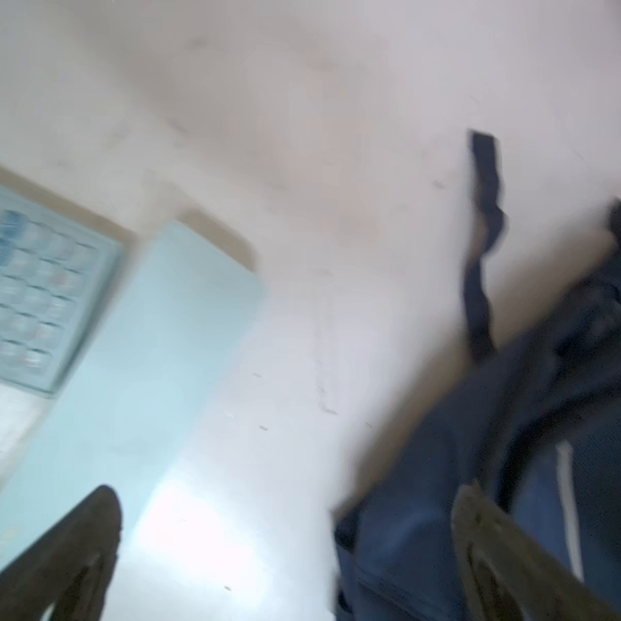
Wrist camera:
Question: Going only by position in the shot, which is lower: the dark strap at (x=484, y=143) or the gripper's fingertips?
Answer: The gripper's fingertips

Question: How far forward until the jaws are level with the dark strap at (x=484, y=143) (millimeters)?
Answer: About 230 millimeters

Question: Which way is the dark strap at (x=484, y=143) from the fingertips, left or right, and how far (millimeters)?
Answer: 155 millimeters right

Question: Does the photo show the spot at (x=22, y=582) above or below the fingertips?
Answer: Below

